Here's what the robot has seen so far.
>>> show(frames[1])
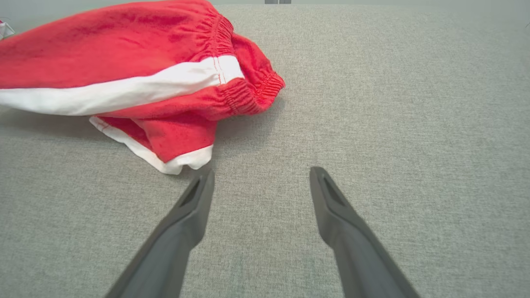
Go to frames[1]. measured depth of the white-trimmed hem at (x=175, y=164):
17.2 centimeters
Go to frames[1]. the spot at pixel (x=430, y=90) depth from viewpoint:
24.6 centimeters
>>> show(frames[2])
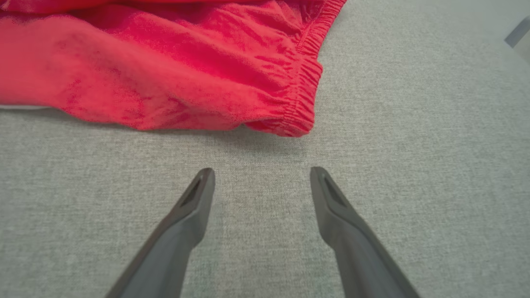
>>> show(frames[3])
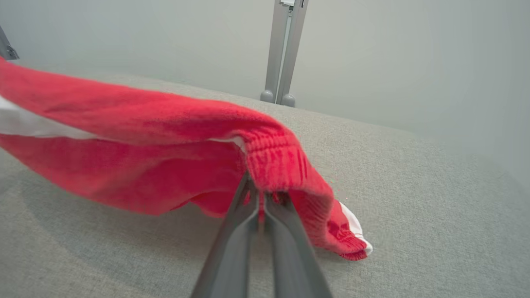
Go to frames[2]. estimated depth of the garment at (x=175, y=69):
12.1 centimeters
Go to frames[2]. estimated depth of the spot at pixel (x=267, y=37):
15.1 centimeters
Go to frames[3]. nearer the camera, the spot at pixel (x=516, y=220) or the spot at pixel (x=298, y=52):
the spot at pixel (x=516, y=220)
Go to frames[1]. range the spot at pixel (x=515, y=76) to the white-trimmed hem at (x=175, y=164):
36.5 centimeters
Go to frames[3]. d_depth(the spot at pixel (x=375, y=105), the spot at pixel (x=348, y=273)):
47.2 centimeters
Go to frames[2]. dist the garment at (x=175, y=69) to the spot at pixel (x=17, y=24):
12.2 centimeters
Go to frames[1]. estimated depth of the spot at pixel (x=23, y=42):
18.1 centimeters
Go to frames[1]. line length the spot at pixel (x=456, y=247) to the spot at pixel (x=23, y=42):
36.8 centimeters
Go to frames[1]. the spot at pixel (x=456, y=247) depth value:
16.4 centimeters
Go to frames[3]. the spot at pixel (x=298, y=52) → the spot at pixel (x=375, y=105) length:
26.6 centimeters
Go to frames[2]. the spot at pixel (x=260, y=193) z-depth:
13.0 centimeters
